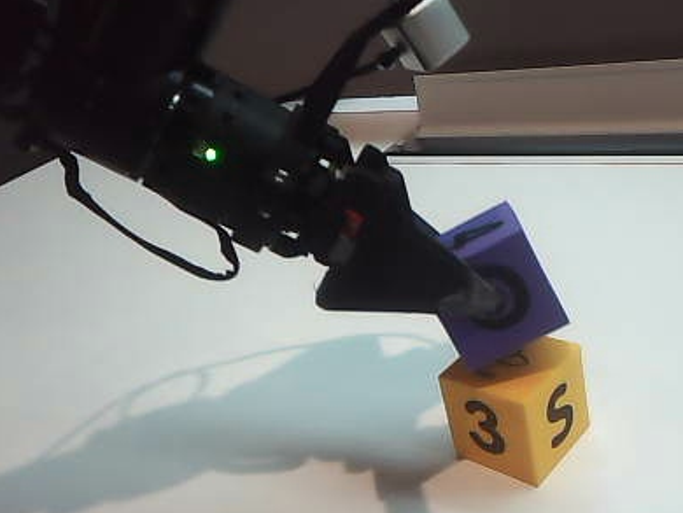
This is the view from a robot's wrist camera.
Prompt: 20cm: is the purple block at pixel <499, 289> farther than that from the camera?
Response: Yes

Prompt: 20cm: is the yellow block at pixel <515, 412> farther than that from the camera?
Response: Yes

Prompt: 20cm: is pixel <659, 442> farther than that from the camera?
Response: Yes

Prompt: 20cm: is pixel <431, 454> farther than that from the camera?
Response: Yes

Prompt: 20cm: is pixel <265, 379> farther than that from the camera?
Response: Yes

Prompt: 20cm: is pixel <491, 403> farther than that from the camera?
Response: Yes

